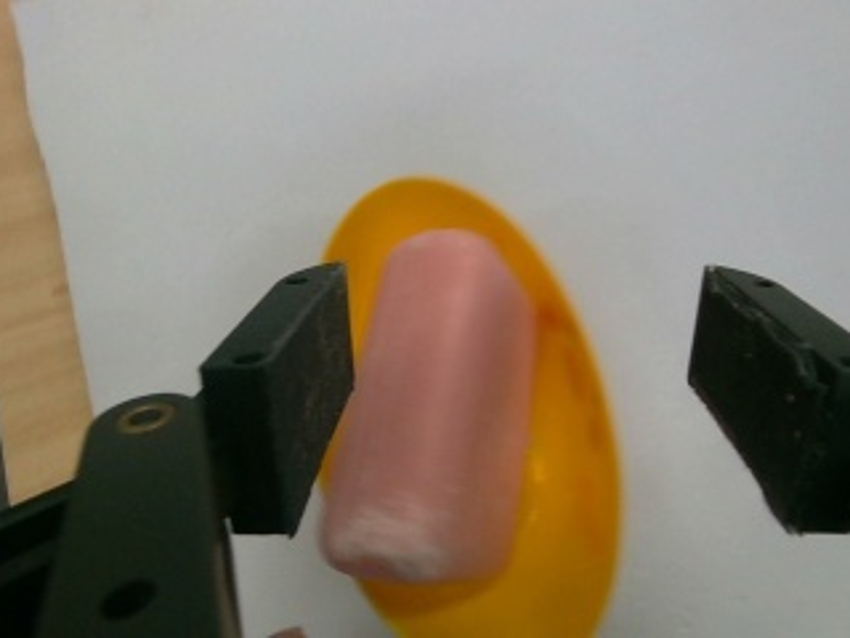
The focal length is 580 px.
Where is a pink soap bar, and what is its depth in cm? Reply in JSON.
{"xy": [426, 485], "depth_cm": 12.5}
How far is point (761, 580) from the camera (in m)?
0.181
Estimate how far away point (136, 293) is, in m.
0.206
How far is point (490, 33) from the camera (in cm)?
25.4
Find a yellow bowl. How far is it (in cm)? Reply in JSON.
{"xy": [543, 599], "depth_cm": 14.4}
